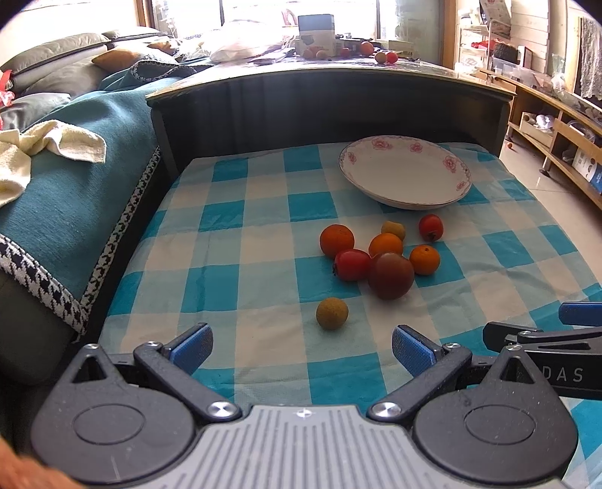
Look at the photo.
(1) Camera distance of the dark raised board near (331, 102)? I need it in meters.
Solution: 0.380 m.
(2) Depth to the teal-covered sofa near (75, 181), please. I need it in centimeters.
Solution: 21.9 cm.
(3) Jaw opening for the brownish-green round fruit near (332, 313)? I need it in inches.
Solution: 1.1 in.
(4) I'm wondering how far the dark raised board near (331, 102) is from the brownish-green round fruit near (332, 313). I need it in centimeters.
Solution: 32.9 cm.
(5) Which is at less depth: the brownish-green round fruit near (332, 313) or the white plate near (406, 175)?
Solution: The brownish-green round fruit.
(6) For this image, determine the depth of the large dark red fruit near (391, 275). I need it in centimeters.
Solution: 22.4 cm.
